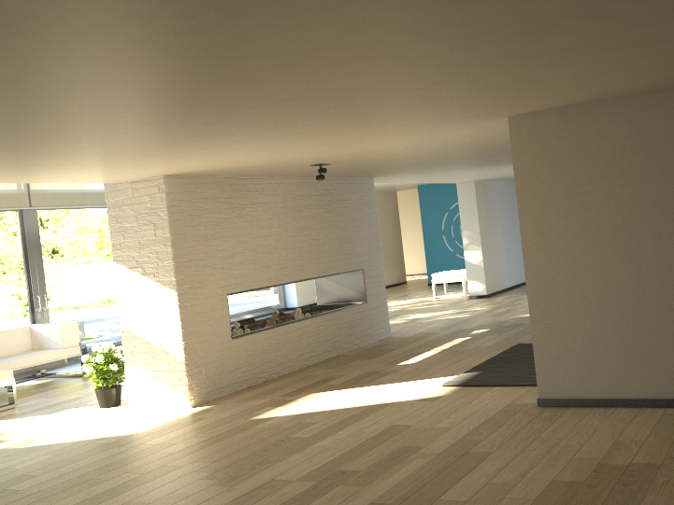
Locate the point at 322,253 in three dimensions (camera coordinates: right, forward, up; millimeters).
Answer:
(-160, 8905, -10)

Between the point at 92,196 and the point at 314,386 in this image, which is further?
the point at 92,196

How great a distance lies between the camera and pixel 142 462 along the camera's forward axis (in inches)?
208

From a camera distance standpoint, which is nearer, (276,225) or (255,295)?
(276,225)

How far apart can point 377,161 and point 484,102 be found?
3129 millimetres

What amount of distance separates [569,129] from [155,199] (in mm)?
3446

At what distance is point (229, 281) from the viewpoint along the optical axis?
24.6 ft

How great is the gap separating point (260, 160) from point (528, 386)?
2.70m

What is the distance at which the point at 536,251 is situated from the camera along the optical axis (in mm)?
5464

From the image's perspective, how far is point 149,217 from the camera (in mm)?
6990

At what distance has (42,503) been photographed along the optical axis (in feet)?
15.1

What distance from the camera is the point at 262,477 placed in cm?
462

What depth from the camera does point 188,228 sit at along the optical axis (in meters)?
7.08

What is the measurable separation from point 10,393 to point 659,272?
6014mm

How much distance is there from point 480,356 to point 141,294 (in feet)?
10.5

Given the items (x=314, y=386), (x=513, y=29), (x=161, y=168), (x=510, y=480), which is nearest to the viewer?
(x=513, y=29)

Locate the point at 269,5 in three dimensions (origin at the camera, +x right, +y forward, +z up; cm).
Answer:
(-19, 233, 70)

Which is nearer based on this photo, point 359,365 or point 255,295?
point 359,365

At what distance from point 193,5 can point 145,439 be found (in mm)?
4311

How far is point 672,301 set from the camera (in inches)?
199

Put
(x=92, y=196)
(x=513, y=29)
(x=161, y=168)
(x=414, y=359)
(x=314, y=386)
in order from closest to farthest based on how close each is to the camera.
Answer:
(x=513, y=29) < (x=161, y=168) < (x=314, y=386) < (x=414, y=359) < (x=92, y=196)

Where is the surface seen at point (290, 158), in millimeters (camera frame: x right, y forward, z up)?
(-374, 6650, 758)

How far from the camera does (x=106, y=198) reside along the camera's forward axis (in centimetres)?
722
